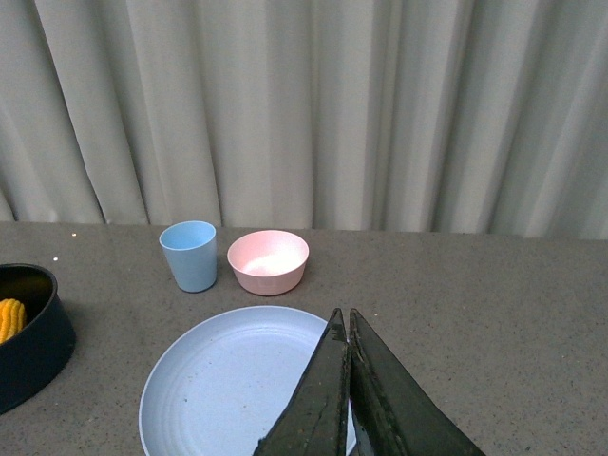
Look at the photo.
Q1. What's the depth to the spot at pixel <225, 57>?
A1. The spot at pixel <225, 57> sits about 22.5 inches away.

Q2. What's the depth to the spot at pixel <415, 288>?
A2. The spot at pixel <415, 288> sits about 21.8 inches away.

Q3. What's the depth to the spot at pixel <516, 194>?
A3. The spot at pixel <516, 194> sits about 27.0 inches away.

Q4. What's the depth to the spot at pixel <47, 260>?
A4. The spot at pixel <47, 260> sits about 24.9 inches away.

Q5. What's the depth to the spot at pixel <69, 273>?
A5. The spot at pixel <69, 273> sits about 23.6 inches away.

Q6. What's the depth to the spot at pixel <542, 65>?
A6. The spot at pixel <542, 65> sits about 22.6 inches away.

